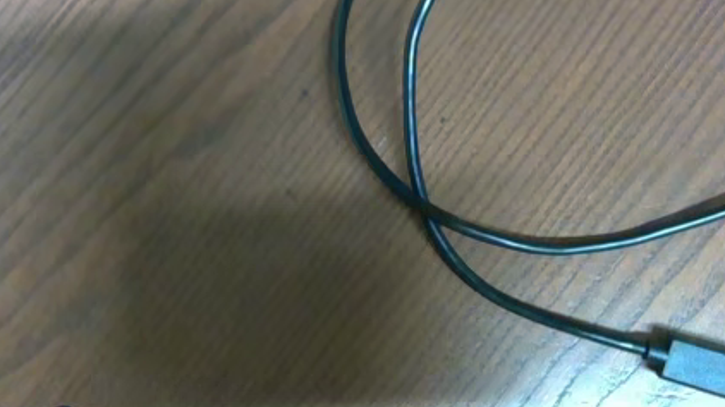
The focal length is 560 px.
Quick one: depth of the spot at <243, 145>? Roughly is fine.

22 centimetres

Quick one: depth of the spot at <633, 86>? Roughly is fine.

20 centimetres

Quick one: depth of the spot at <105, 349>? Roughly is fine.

21 centimetres

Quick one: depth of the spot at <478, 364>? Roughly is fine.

19 centimetres

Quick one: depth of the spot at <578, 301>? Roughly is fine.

19 centimetres

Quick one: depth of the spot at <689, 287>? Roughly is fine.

18 centimetres

